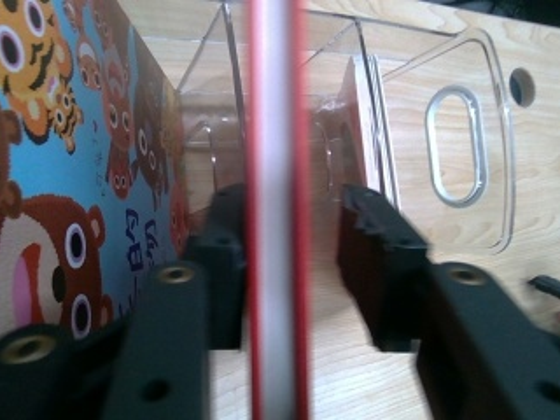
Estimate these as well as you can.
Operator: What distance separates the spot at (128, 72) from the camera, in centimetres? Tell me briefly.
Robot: In this image, the depth of the spot at (128, 72) is roughly 16.0 centimetres.
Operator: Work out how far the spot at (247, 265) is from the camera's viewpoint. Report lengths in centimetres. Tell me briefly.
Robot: The distance between the lens and the spot at (247, 265) is 8.3 centimetres.
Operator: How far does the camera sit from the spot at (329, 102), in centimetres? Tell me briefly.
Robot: From the viewpoint of this photo, the spot at (329, 102) is 35.0 centimetres away.
